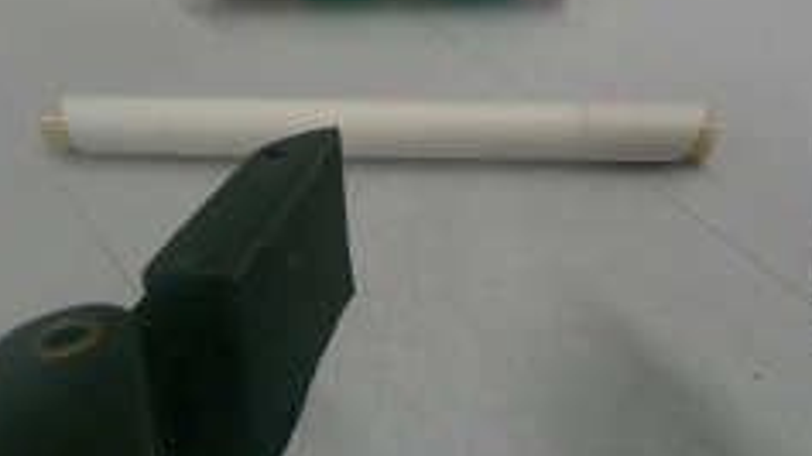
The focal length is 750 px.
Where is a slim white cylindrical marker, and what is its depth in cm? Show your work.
Location: (604, 132)
Endpoints: (42, 124), (714, 133)
Span in the image = √((714 - 42)² + (133 - 124)²) = 672 px
Physical span ≈ 14.9 cm
Distance from the camera = focal length · physical span / span in the image = 750 · 14.9 / 672 = 16.6 cm
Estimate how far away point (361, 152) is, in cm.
16.6
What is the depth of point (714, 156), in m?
0.171
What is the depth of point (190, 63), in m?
0.189
